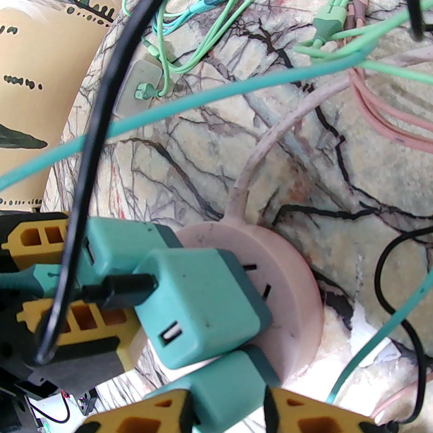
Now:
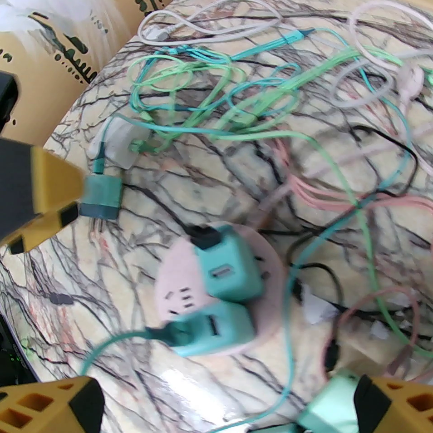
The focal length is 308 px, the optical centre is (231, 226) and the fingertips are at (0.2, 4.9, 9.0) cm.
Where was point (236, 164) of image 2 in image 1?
[262, 100]
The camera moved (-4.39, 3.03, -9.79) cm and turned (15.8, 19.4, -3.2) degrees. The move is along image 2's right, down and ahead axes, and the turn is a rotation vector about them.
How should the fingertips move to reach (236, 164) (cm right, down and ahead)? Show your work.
In image 1: (262, 100)
Lens distortion: small
Corrected for the turn = (262, 100) rotated by (-15.8, -19.4, 3.2) degrees = (162, 189)
Shift in x = 162 - 236 = -74 px
Pixels from centre = 162 - 231 = -69 px
Depth = (focal length * move right - pixels from centre * move ahead) / shift = (308 * (-4.39) - (-69) * (-9.79)) / (-74) = (-1352.12 - 675.51) / (-74) = -2027.63 / (-74) = 27.4 cm
Right of the camera = (x - centre x) * depth / focal length = (236 - 231) * 27.4 / 308 = 0.4 cm
Down from the camera = (y - centre y) * depth / focal length = (164 - 226) * 27.4 / 308 = -5.5 cm
Offset = (right, down, depth) - fingertips = (0.4, -5.5, 27.4) - (0.2, 4.9, 9.0) = (0.2, -10.4, 18.4) cm
Between the fingers? no
